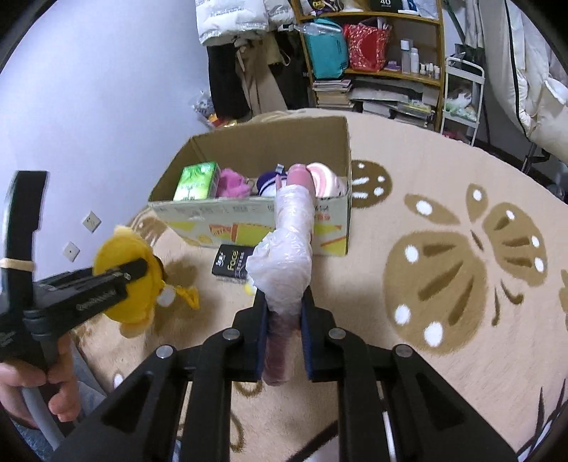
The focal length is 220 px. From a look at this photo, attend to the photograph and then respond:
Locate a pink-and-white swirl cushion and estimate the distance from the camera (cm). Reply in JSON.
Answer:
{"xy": [325, 180], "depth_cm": 23.8}

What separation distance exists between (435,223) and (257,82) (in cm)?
111.3

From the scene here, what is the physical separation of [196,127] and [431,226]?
1.316 m

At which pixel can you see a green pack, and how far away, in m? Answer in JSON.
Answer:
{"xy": [195, 181], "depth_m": 0.256}

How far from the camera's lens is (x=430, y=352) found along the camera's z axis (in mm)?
167

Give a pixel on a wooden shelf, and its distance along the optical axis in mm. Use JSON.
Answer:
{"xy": [397, 75], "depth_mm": 710}

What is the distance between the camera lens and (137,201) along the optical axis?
102.6cm

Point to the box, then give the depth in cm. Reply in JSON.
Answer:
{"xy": [249, 213], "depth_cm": 21.6}

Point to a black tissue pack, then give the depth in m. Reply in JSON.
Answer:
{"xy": [233, 265], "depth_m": 0.266}

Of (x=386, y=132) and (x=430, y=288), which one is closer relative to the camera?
(x=430, y=288)

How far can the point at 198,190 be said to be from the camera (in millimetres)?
251

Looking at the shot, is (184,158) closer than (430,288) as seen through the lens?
No

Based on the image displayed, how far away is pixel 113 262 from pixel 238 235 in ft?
0.490

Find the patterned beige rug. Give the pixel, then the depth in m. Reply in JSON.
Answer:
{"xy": [444, 267], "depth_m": 0.215}

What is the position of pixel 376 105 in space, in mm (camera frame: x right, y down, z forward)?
(472, -666, 900)

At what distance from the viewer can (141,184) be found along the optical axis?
1011 millimetres

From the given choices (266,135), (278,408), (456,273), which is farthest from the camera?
(266,135)

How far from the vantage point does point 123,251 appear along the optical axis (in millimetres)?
169

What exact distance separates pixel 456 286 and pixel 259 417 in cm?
26.5

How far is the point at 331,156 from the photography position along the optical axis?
0.299 meters

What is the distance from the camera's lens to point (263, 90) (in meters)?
0.982

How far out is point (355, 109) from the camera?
98.1cm

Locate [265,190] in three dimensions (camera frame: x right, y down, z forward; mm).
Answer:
(-23, -59, 282)
